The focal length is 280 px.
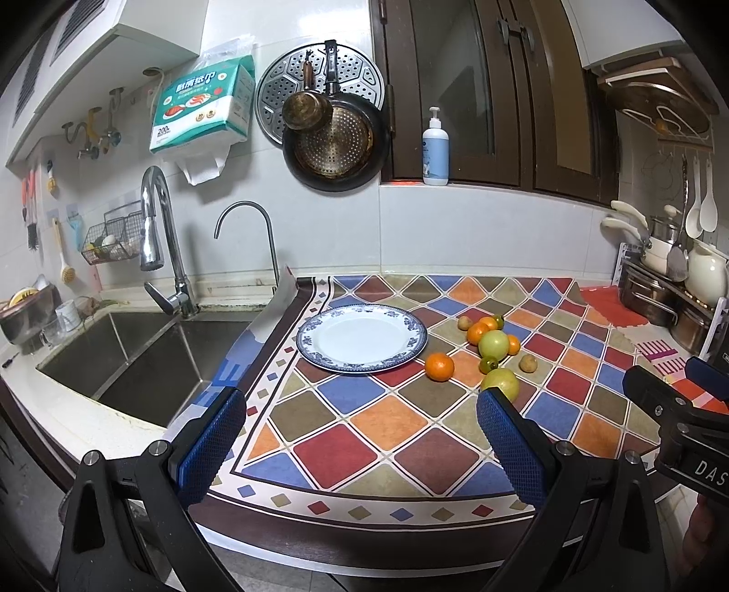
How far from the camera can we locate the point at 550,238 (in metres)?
0.585

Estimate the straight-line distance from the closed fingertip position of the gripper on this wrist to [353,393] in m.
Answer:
0.242

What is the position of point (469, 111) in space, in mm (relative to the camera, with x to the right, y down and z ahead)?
(273, -500, 535)

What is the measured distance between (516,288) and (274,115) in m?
0.699

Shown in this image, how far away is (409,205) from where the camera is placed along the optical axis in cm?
58.8

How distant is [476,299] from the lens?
0.608 meters

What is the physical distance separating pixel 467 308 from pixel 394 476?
0.411 m

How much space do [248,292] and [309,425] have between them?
476 millimetres

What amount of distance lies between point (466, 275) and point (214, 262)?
65.1 centimetres

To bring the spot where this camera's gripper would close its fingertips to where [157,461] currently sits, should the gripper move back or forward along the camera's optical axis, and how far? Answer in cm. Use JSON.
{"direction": "back", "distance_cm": 7.6}

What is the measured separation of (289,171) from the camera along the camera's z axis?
1.858ft

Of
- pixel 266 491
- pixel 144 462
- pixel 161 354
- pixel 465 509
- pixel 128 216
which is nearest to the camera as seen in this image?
pixel 144 462

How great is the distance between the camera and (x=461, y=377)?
1.229 ft

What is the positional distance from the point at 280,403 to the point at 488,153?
715mm

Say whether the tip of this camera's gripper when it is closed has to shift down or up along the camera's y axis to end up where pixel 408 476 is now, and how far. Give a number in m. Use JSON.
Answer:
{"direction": "down", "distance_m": 0.131}

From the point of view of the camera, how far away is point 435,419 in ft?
1.016

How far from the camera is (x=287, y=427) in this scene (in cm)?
30.7

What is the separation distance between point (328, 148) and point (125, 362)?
25.00 inches

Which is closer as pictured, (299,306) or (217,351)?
(217,351)

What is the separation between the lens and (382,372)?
15.62 inches

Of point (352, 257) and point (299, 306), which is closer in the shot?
point (299, 306)

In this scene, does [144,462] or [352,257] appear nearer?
[144,462]

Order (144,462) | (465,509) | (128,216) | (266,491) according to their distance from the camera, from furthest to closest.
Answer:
(128,216), (266,491), (465,509), (144,462)

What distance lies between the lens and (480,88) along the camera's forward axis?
0.500 metres

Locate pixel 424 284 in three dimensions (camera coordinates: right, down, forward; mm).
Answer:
(145, -58, 629)

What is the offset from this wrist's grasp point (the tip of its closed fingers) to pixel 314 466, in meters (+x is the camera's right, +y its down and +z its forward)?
(-0.049, 0.129, 0.126)

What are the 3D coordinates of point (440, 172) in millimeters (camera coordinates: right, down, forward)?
(177, -307, 556)
